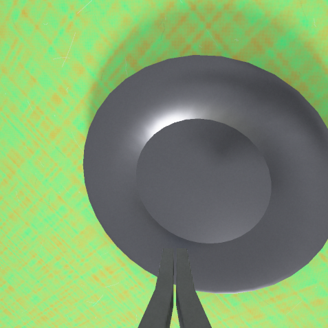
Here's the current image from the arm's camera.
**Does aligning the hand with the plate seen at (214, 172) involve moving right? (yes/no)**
yes

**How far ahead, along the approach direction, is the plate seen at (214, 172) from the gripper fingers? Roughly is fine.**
about 6 cm

